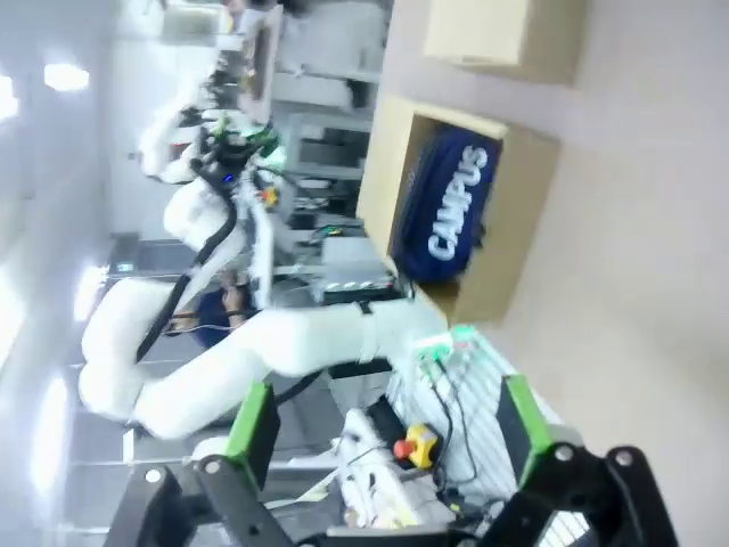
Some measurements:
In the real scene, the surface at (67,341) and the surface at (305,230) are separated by 2.61 metres, point to point.
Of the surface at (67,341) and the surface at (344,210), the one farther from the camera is the surface at (67,341).
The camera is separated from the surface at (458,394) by 0.80 metres.
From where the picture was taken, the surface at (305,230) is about 2.39 metres away.
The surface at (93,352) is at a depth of 0.62 metres.
